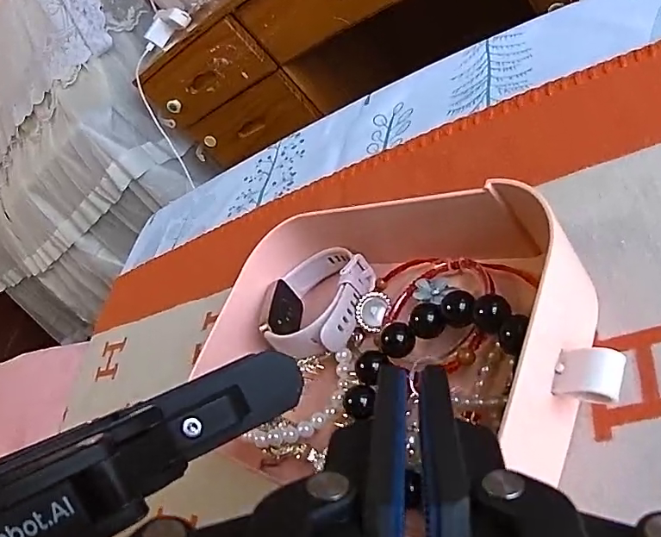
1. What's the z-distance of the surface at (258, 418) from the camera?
14.7 cm
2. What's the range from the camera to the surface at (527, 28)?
33.2 cm
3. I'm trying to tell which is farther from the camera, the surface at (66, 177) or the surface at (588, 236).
the surface at (66, 177)
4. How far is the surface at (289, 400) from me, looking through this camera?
15.5 cm
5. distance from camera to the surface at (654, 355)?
15.9 cm
